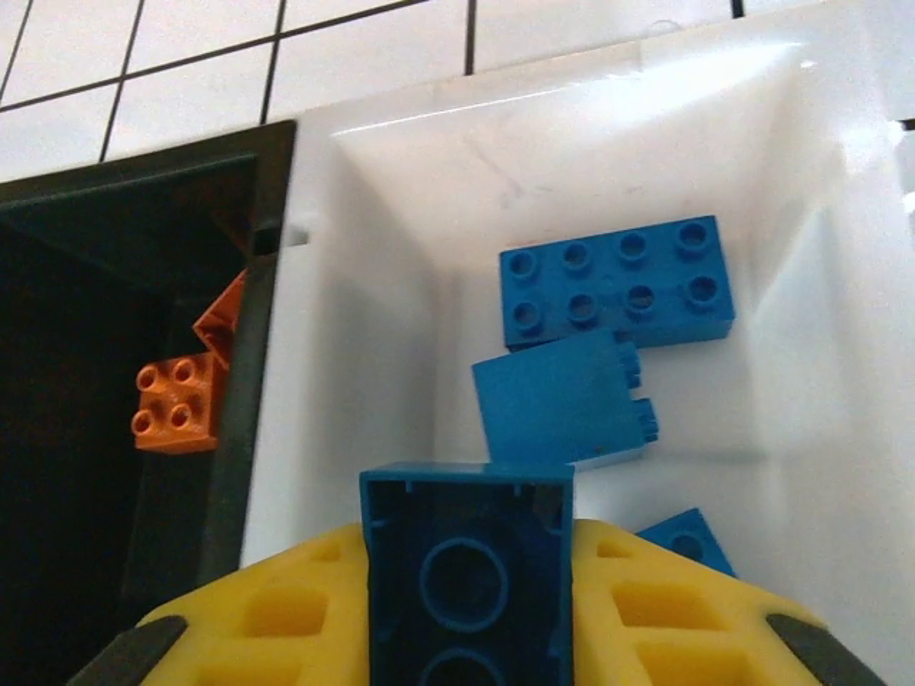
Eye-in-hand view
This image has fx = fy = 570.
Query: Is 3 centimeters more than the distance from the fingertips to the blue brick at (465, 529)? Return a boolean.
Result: True
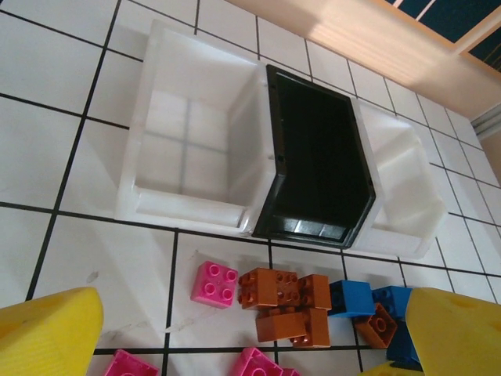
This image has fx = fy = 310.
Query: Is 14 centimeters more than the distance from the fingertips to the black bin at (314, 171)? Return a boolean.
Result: False
